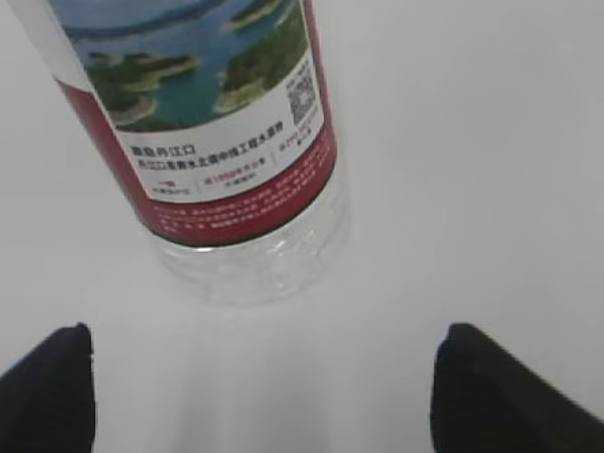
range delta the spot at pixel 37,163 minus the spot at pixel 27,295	0.037 meters.
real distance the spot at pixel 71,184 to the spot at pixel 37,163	0.021 meters.
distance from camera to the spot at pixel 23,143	0.255 meters.
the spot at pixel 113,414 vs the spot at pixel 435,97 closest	The spot at pixel 113,414.
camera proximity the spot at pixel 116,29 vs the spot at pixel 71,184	The spot at pixel 116,29.
